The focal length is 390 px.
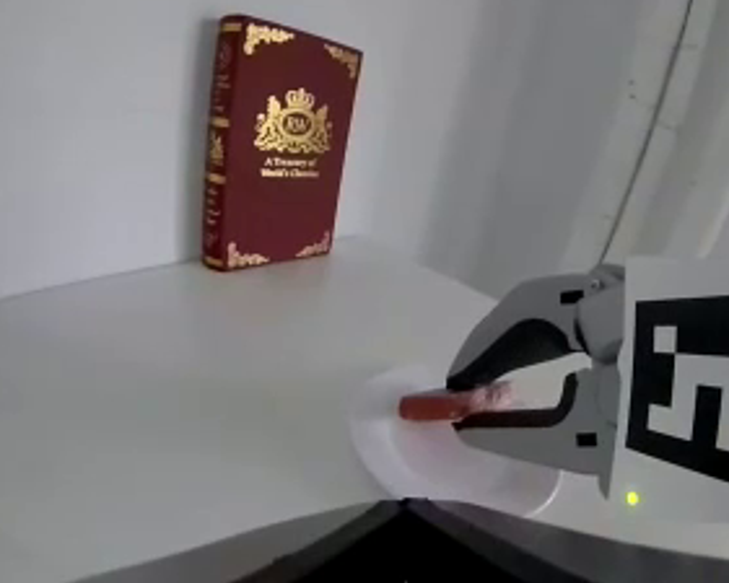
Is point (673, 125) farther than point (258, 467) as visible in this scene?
Yes

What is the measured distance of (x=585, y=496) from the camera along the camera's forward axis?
0.733 feet

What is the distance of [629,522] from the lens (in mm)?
205

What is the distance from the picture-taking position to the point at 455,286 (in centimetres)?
53.4

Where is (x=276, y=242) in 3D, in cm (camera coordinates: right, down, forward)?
(-10.8, -6.1, 47.4)

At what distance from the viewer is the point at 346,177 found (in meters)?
0.579

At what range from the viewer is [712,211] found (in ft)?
1.764

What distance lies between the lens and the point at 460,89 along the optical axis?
2.228 feet

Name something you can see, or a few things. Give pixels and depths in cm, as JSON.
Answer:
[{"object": "meat", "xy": [463, 402], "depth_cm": 22.1}, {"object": "plate", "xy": [400, 439], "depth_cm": 25.2}]

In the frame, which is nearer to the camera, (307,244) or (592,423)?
(592,423)

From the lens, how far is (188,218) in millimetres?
426

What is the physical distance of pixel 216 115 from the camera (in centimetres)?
37.2

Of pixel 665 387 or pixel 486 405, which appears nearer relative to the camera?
pixel 665 387

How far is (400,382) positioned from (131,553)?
0.214 m

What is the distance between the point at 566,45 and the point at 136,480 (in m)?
1.079

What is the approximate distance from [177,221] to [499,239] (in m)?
0.809

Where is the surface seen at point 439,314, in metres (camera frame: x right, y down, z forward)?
(0.087, 0.027, 0.443)

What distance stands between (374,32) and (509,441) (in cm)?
53.9
